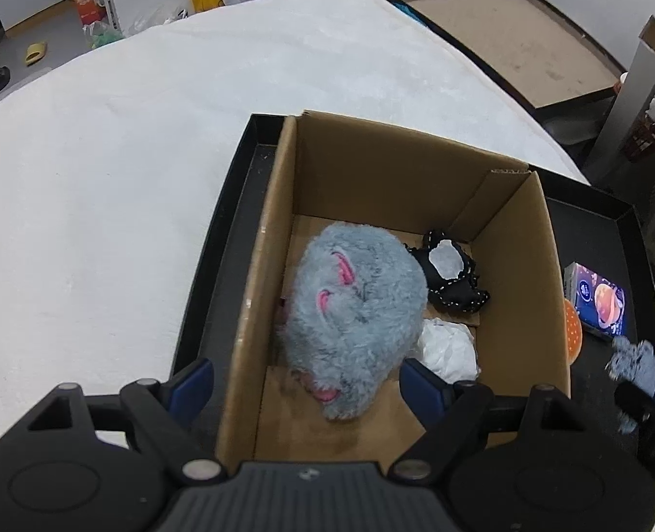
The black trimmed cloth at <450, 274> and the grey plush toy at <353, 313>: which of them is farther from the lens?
That's the black trimmed cloth.

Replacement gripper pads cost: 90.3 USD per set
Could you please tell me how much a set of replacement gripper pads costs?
90.3 USD per set

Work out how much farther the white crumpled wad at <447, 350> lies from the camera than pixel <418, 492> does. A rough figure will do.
Looks like 15 cm.

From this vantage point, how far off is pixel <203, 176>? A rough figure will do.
About 29 cm from the camera.

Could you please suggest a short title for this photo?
Gripper Above an Open Box

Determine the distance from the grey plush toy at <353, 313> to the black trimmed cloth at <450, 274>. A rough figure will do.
I'd say 9 cm.

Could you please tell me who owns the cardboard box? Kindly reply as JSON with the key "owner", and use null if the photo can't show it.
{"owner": null}

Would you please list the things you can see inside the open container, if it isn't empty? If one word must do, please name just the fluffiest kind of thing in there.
Plush

